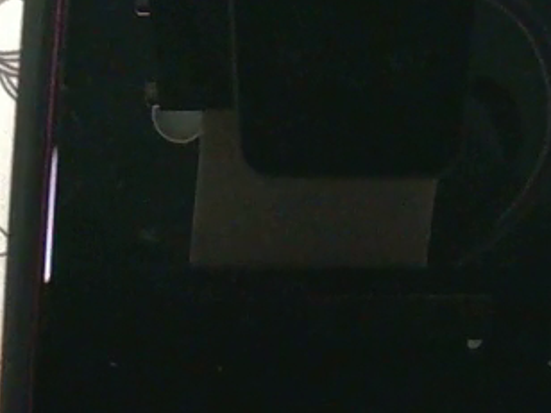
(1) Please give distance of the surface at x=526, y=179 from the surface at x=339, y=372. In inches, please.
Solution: 1.1 in.
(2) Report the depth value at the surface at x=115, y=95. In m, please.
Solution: 0.081 m.
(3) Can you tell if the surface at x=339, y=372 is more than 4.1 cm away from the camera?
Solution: Yes.
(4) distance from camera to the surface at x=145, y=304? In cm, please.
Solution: 8.5 cm.
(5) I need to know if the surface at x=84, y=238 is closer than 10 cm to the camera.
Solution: Yes.
